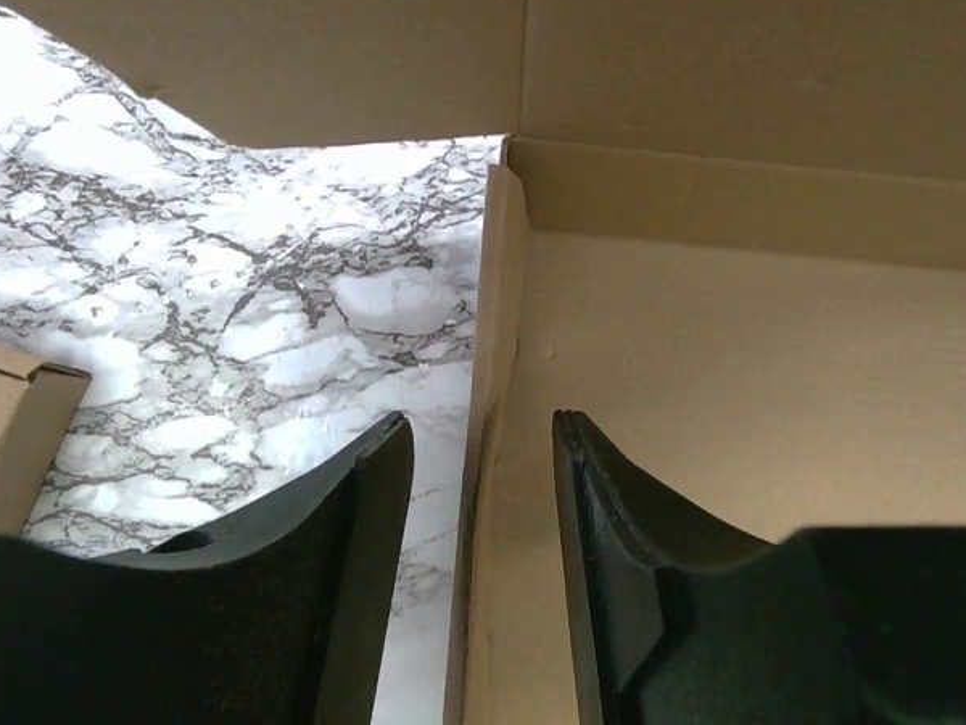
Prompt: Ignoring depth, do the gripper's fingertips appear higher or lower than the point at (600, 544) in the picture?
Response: Higher

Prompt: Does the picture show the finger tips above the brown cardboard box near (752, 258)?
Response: No

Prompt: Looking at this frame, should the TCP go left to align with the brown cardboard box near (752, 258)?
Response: No

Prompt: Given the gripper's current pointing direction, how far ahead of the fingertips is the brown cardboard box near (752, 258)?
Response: Roughly 76 mm

